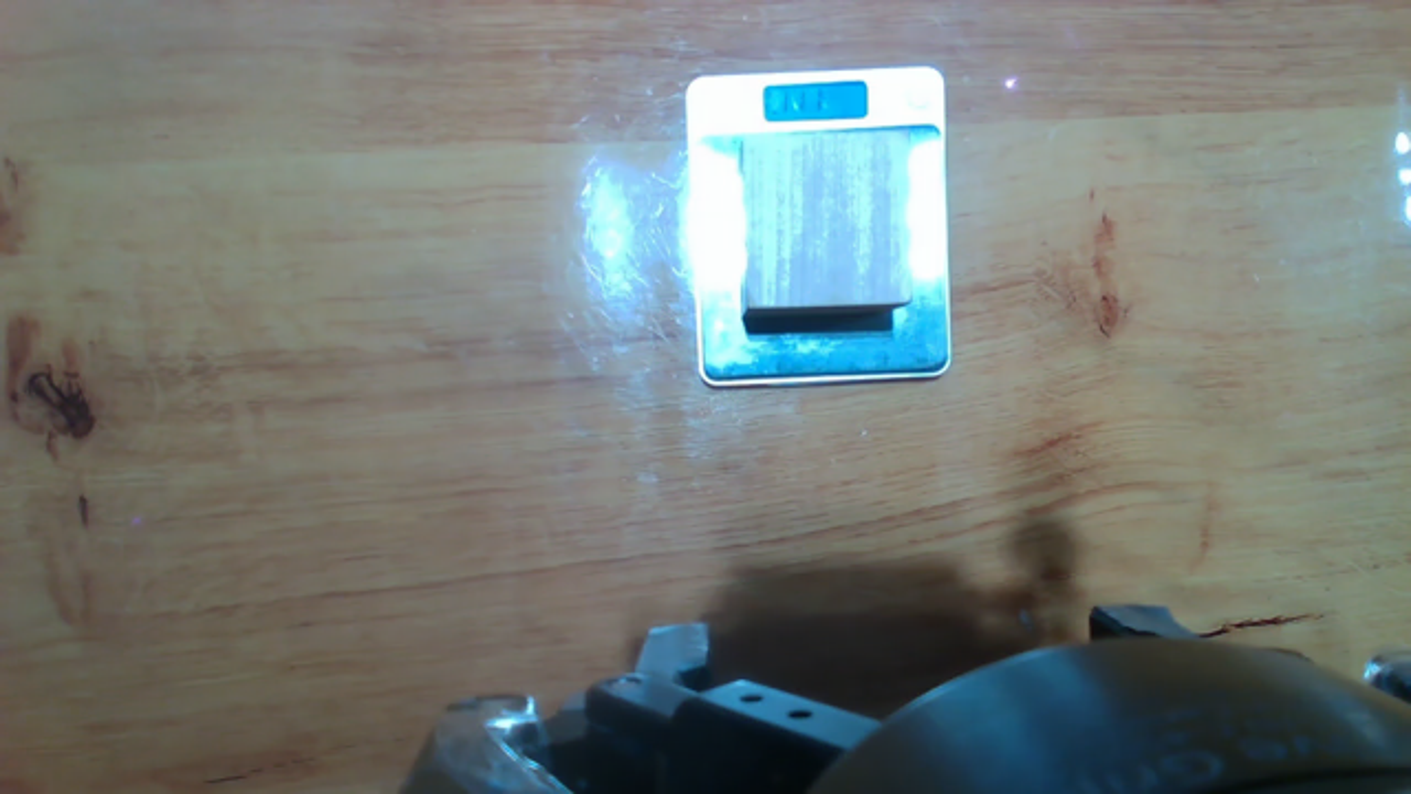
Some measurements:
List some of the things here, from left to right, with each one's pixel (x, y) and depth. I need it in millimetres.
silver digital scale: [816, 215], 358 mm
gray wooden block: [825, 210], 358 mm

